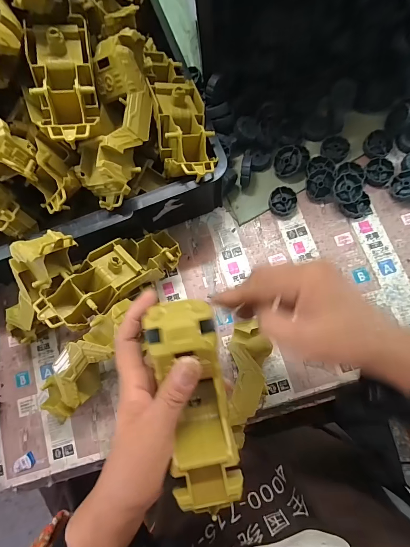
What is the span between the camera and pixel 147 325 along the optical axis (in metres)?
0.231

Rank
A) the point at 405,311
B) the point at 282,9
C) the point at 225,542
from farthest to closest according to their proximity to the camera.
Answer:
the point at 282,9, the point at 405,311, the point at 225,542

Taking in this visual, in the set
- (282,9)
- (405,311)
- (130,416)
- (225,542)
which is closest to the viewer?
(130,416)

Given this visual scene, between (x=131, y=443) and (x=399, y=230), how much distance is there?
1.391ft

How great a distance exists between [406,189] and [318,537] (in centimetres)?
42.0

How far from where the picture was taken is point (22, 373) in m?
0.394

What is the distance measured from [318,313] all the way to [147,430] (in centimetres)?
14.8

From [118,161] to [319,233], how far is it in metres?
0.278

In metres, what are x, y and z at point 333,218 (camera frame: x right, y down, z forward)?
(0.179, -0.073, 0.438)

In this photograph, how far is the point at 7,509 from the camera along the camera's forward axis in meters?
0.985

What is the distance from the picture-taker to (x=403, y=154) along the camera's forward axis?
17.71 inches

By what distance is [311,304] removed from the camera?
0.710ft

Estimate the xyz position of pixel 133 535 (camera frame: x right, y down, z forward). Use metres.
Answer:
(-0.059, 0.216, 0.225)

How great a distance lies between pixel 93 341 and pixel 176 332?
0.133 m

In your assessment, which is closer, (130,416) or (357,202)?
(130,416)

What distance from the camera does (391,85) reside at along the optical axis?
462 mm

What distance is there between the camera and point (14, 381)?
39.2 centimetres

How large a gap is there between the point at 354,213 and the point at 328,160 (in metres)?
0.086

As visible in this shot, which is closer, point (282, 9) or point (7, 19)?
point (7, 19)

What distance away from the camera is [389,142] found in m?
0.460

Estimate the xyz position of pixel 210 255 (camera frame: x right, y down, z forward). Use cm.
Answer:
(0.7, -2.2, 43.5)

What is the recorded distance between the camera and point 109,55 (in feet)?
1.060

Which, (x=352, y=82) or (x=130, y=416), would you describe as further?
(x=352, y=82)
